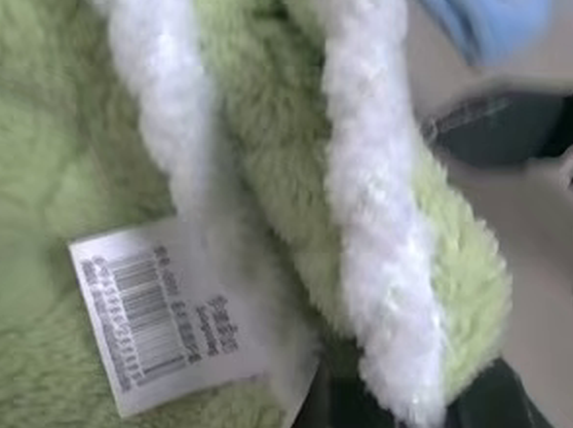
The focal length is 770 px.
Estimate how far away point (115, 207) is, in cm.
11.1
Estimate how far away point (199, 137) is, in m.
0.09
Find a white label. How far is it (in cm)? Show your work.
Position in the image: (172, 331)
Endpoints: (142, 228), (194, 392)
Size in pixels = √((194 − 142)² + (392 − 228)²) = 172 px
True size ≈ 2.5 cm
Distance from the camera = focal length × true size / size in pixels = 770 × 2.5 / 172 = 11.2 cm
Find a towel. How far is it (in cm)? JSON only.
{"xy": [49, 35], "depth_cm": 9.6}
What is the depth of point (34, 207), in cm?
11.1
